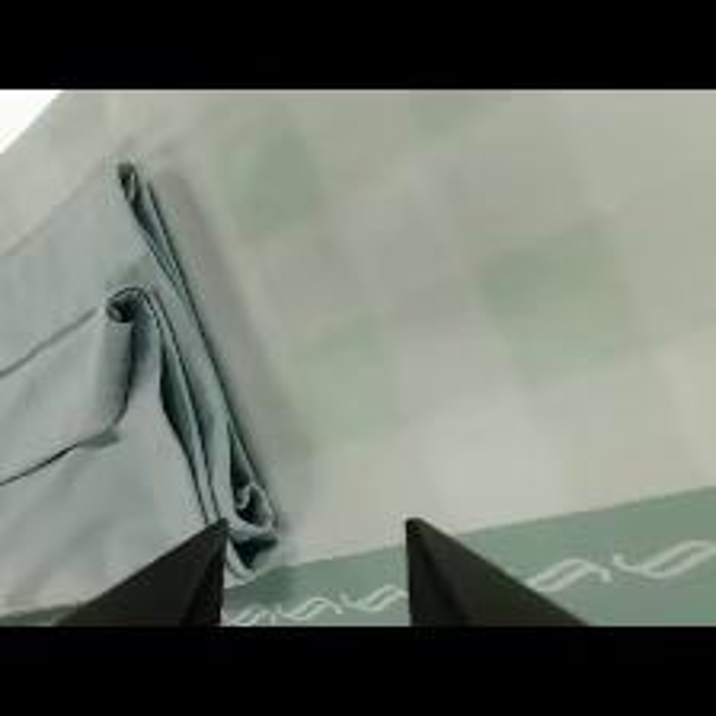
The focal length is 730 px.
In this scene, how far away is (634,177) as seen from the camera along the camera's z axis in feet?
0.681

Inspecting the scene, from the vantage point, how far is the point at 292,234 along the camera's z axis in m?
0.277

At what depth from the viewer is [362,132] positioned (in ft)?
0.826

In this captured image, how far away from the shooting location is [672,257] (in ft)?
0.678

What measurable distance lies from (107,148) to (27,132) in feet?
0.182

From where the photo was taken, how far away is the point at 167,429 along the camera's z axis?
1.101 ft

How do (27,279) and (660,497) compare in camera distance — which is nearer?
(660,497)

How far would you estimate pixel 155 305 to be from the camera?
1.056 ft

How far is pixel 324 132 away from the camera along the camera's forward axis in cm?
26.0

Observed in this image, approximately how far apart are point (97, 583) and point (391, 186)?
0.882 feet

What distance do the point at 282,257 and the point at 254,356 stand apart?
0.141 feet

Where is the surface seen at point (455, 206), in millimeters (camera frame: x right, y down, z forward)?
(47, -62, 239)

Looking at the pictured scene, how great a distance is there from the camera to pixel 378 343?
0.867ft

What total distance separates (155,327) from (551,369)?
0.174 m

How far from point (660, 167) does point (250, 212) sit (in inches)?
5.74

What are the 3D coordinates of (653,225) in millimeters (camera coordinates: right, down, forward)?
(97, -49, 207)

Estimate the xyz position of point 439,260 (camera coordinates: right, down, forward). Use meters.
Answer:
(0.043, -0.046, 0.246)

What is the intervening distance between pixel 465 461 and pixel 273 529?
97 mm

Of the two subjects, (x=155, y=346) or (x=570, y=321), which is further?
(x=155, y=346)

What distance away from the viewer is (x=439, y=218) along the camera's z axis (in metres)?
0.243
